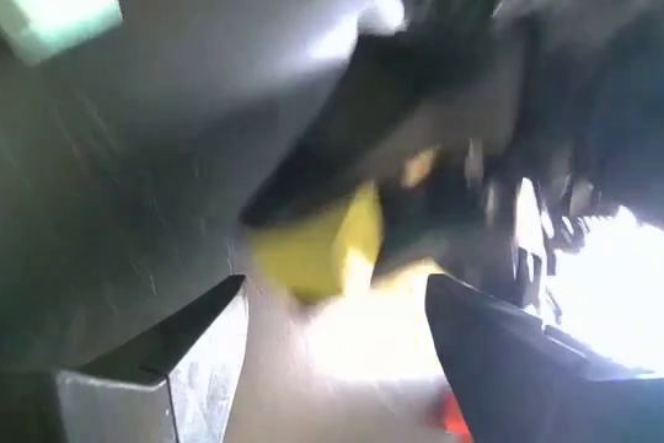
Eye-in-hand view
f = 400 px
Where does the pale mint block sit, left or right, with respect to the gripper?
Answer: left
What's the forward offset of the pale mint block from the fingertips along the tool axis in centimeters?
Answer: about 1.5 cm
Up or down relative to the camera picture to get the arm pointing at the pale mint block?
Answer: up
